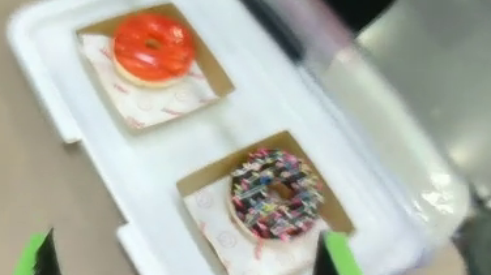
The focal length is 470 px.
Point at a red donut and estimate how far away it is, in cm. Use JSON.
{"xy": [154, 52], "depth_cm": 50.9}
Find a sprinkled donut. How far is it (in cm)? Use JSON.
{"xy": [276, 189], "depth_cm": 45.0}
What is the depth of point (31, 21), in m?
0.518
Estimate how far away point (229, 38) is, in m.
0.586
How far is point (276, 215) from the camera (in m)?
0.439
